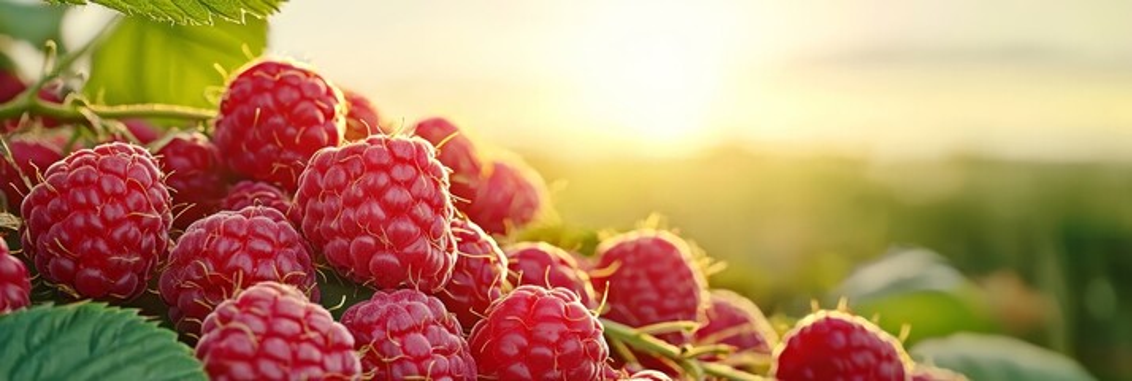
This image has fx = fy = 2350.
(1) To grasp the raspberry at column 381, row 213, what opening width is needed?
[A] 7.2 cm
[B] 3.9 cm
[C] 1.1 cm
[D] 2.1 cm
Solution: D
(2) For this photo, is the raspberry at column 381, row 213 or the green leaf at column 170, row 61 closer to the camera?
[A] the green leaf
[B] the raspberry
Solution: B
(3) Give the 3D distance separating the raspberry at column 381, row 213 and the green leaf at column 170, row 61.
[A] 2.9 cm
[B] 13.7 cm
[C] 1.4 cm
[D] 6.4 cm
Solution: B
